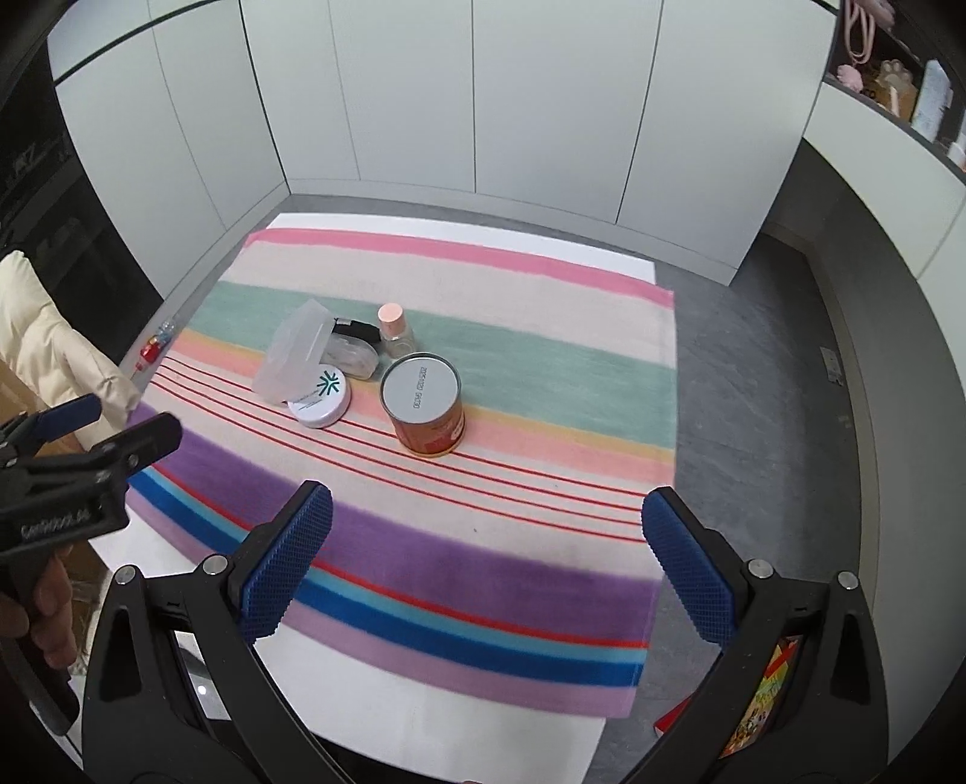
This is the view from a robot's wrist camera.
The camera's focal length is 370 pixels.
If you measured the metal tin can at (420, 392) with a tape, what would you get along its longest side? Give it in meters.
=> about 0.076 meters
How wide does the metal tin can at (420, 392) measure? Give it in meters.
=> about 0.051 meters
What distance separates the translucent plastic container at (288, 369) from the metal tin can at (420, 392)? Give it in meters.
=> about 0.119 meters
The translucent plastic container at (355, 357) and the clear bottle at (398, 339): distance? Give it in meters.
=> about 0.042 meters
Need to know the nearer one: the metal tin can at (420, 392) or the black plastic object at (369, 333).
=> the metal tin can
